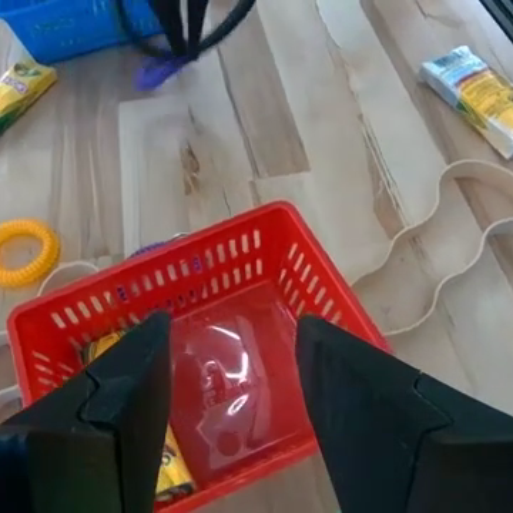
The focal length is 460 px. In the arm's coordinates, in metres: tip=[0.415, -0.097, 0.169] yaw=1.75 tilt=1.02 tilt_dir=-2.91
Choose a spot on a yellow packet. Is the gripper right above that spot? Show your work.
Yellow packet: at (478, 91)
Going straight down, the gripper lands at: (240, 484)
Error right in the image ≈ 0.177 m
Error up in the image ≈ 0.227 m
Image right, in the arm's axes = (cos(yaw), sin(yaw)) = (cos(1.75), sin(1.75)) = (-0.178, 0.984)
Image up, in the arm's axes = (-sin(yaw), cos(yaw)) = (-0.984, -0.178)
Move = error right * image right + error up * image up = 0.177 * (-0.178, 0.984) + 0.227 * (-0.984, -0.178) = (-0.255, 0.134) m
Goal = tip + move = (0.415, -0.097) + (-0.255, 0.134) = (0.160, 0.037) m
Length of the move = sqrt((-0.255)^2 + 0.134^2) = 0.288 m
Lined up (within 0.02 m)? 0.288 >= 0.02, so no
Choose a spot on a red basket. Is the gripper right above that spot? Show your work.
Red basket: at (250, 268)
Going straight down, the gripper lands at: (240, 484)
Error right in the image ≈ 0.013 m
Error up in the image ≈ 0.107 m
Image right, in the arm's axes = (cos(yaw), sin(yaw)) = (cos(1.75), sin(1.75)) = (-0.178, 0.984)
Image up, in the arm's axes = (-sin(yaw), cos(yaw)) = (-0.984, -0.178)
Move = error right * image right + error up * image up = 0.013 * (-0.178, 0.984) + 0.107 * (-0.984, -0.178) = (-0.108, -0.006) m
Goal = tip + move = (0.415, -0.097) + (-0.108, -0.006) = (0.307, -0.103) m
Length of the move = sqrt((-0.108)^2 + (-0.006)^2) = 0.108 m
Lined up (within 0.02 m)? 0.108 >= 0.02, so no
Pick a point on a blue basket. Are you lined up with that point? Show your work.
Blue basket: at (63, 29)
Going straight down, the gripper lands at: (240, 484)
Error right in the image ≈ -0.122 m
Error up in the image ≈ 0.337 m
Image right, in the arm's axes = (cos(yaw), sin(yaw)) = (cos(1.75), sin(1.75)) = (-0.178, 0.984)
Image up, in the arm's axes = (-sin(yaw), cos(yaw)) = (-0.984, -0.178)
Move = error right * image right + error up * image up = -0.122 * (-0.178, 0.984) + 0.337 * (-0.984, -0.178) = (-0.310, -0.180) m
Goal = tip + move = (0.415, -0.097) + (-0.310, -0.180) = (0.105, -0.277) m
Length of the move = sqrt((-0.310)^2 + (-0.180)^2) = 0.358 m
Lined up (within 0.02 m)? 0.358 >= 0.02, so no
